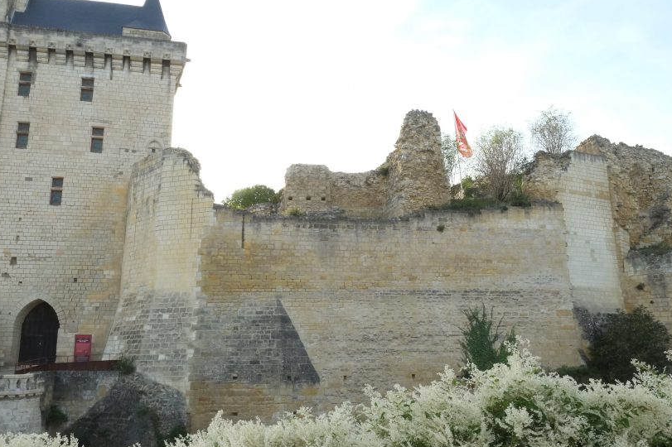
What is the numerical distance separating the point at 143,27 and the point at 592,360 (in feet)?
57.9

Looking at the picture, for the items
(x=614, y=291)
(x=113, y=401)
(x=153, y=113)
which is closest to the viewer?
(x=113, y=401)

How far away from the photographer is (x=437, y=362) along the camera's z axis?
49.6 ft

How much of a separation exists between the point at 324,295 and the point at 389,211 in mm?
4783

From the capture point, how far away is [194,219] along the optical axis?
15257mm

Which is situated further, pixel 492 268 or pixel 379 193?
pixel 379 193

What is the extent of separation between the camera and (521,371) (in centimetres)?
577

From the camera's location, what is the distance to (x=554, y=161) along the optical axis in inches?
696

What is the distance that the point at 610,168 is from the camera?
18.7 meters

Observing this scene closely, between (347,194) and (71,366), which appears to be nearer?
(71,366)

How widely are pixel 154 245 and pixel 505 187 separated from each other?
11.2 meters

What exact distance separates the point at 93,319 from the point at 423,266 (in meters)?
9.68

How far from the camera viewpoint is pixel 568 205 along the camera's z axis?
57.0 ft

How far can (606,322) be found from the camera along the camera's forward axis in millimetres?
16680

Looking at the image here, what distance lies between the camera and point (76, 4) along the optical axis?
21703 millimetres

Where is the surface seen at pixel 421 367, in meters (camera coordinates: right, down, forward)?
(2.06, 3.46, 15.04)

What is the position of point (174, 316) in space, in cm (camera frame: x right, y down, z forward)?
(-380, 219, 1471)

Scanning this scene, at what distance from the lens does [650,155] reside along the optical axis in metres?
20.0

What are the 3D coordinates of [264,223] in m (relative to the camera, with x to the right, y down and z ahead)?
(-1.75, -0.01, 15.40)

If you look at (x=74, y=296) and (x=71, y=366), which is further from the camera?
(x=74, y=296)

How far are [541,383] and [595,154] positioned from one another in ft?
46.2

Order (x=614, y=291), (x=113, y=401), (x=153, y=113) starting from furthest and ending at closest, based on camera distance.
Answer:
(x=153, y=113), (x=614, y=291), (x=113, y=401)

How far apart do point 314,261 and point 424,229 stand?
3.04 m
